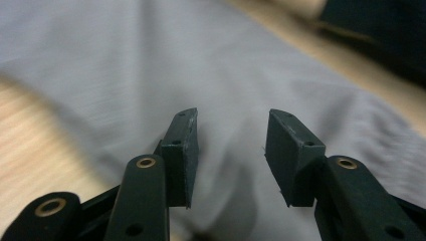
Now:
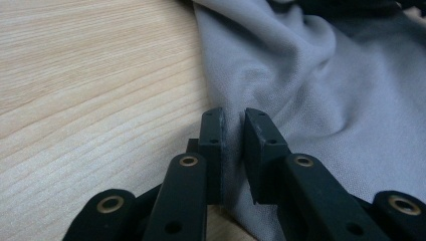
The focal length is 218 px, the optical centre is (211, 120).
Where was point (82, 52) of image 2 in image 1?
out of view
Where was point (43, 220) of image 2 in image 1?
out of view
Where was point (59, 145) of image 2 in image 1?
out of view
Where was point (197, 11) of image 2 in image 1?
out of view
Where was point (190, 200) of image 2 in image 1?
on the gripper
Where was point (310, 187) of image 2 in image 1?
on the gripper
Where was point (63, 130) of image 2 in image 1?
out of view
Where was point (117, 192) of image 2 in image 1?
on the gripper
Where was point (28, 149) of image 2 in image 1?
out of view
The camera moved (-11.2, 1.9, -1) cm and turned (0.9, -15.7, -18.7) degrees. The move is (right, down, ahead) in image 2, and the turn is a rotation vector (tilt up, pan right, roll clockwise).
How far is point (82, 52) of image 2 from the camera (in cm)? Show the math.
Same point in image 1: out of view, so can't triangulate
Estimated depth ≈ 13.2 cm
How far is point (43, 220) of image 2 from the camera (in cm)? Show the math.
Same point in image 1: out of view, so can't triangulate
Estimated depth ≈ 8.5 cm
